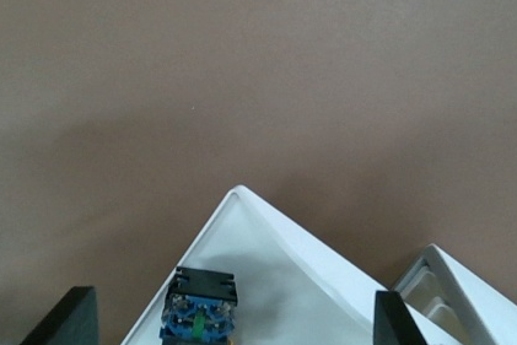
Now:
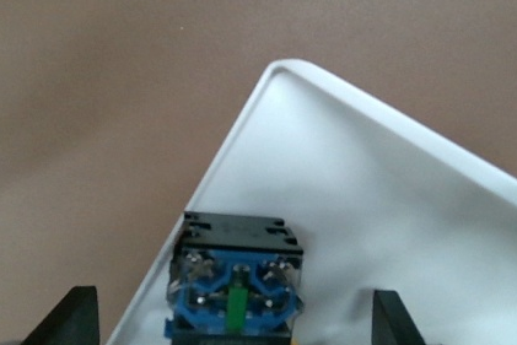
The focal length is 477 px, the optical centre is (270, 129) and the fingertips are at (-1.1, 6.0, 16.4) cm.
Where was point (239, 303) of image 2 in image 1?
[200, 324]
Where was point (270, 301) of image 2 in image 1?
[217, 324]
